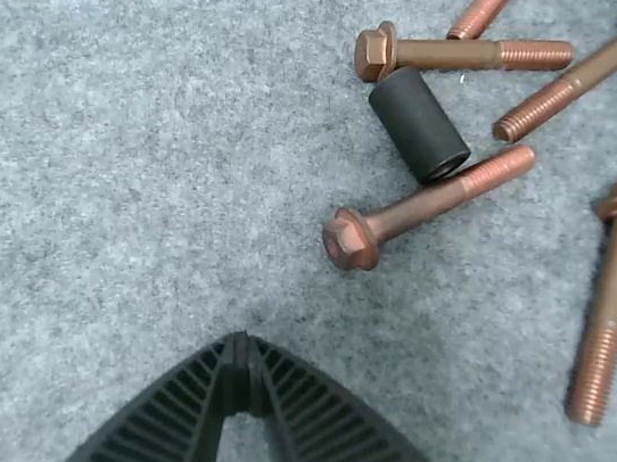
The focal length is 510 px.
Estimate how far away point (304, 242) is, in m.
0.163
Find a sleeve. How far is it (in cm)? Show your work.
Location: (420, 123)
Edges: (386, 78), (447, 172)
Size in pixels = √((447 - 386)² + (172 - 78)²) = 112 px
True size ≈ 3.6 cm
Distance = focal length · true size / size in pixels = 510 · 3.6 / 112 = 16.4 cm
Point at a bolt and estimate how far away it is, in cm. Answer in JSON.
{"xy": [428, 204], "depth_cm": 15.7}
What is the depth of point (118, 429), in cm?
9.3
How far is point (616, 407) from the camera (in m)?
0.152
